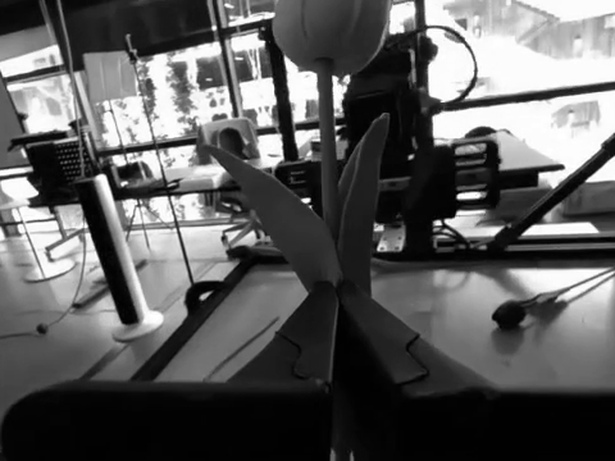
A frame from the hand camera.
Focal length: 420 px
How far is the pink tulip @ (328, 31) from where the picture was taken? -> 0.1 metres
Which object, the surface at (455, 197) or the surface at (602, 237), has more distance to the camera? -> the surface at (602, 237)
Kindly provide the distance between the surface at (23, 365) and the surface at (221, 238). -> 1.7 metres
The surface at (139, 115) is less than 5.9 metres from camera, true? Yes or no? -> yes
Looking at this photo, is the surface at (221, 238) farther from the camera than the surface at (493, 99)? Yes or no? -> yes
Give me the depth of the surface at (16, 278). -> 3.5 metres
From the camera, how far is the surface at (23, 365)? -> 2.3 metres
